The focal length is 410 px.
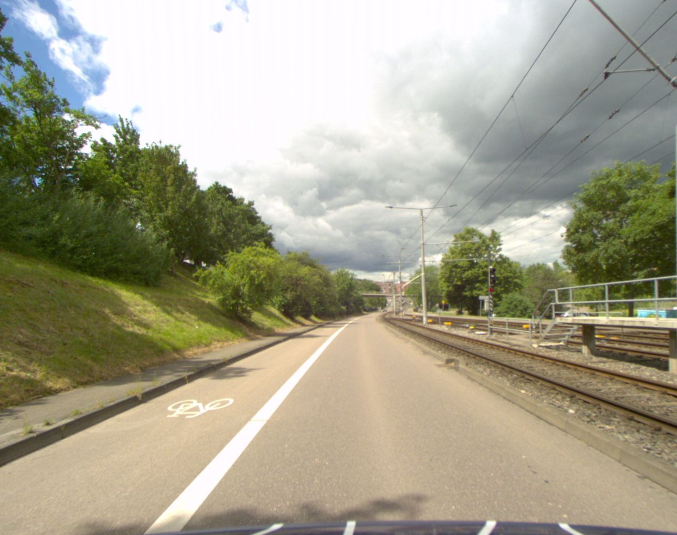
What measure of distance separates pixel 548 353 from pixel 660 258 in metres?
19.1

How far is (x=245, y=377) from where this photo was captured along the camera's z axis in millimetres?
10555

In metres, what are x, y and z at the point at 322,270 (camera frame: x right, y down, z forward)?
(-1.73, 0.55, 49.58)

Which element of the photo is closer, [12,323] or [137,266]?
[12,323]

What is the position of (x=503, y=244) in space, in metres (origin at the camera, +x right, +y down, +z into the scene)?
(26.53, -3.43, 66.14)

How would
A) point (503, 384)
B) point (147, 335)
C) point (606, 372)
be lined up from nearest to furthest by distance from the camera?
point (503, 384) → point (606, 372) → point (147, 335)

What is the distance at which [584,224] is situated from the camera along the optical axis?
27733 millimetres

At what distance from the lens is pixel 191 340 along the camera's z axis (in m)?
15.3

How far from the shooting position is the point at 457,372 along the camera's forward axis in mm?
10015

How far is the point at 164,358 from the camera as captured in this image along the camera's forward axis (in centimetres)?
1227

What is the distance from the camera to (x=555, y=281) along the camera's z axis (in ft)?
174

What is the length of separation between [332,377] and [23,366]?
637 centimetres

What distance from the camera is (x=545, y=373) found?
9.53 metres

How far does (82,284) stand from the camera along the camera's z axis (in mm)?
14052

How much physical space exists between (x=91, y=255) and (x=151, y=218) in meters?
14.3

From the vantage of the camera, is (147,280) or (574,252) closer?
(147,280)

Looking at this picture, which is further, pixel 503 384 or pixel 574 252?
pixel 574 252

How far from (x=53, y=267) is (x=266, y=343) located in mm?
9019

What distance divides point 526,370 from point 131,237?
65.2 ft

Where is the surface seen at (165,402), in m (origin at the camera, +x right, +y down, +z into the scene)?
(-3.36, 2.64, 7.95)

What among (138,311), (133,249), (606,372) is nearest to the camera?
(606,372)

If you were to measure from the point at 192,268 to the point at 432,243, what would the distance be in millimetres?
25609

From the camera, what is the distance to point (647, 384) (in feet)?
25.0
